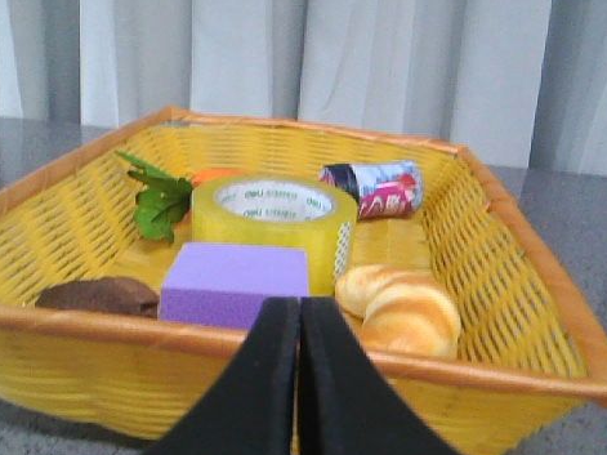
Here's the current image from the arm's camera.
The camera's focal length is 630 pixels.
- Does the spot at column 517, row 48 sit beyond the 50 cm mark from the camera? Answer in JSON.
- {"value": true}
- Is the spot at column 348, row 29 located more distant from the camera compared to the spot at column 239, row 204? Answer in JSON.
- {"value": true}
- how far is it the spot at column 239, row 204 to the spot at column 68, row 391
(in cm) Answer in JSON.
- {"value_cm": 22.1}
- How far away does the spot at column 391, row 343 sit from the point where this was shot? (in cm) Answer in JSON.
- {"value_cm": 30.1}
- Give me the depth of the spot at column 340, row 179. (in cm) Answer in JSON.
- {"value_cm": 50.3}
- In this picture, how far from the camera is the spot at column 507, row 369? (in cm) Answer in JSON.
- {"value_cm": 22.1}
